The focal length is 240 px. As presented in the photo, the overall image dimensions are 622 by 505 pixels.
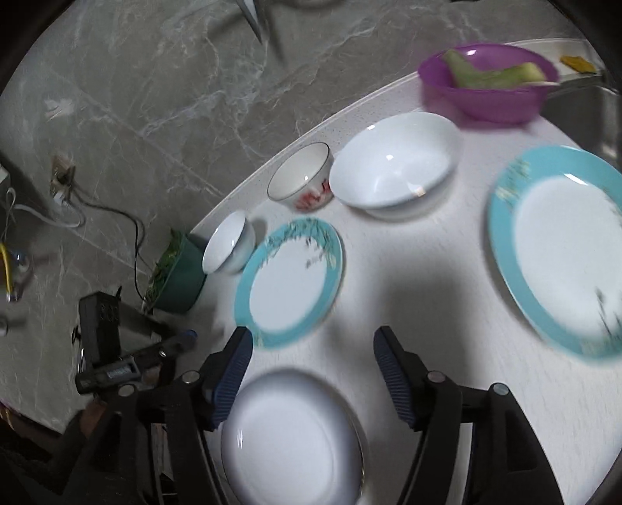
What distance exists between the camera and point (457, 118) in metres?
0.27

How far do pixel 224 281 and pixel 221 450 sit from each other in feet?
1.03

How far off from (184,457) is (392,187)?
32.7 cm

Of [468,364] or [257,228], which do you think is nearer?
[468,364]

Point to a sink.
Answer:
(583, 105)

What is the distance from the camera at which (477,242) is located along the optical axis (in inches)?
7.54

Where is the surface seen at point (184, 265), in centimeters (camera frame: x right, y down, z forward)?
(-27.3, -1.0, 46.2)

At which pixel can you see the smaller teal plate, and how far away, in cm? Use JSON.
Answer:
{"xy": [290, 282], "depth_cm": 32.8}

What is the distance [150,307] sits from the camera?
1.502 ft

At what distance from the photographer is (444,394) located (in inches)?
2.49

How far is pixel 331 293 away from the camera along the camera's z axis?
0.26 metres

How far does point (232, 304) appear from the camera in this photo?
39.8cm

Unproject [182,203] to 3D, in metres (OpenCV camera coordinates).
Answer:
(-0.301, -0.157, 0.484)

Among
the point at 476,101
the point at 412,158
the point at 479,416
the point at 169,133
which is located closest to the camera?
the point at 479,416

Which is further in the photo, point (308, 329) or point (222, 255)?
point (222, 255)

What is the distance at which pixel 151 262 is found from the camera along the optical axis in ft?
2.11

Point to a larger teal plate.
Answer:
(564, 249)

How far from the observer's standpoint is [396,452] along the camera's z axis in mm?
153

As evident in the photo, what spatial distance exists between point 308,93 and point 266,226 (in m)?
0.26

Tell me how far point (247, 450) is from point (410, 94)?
61.2 cm
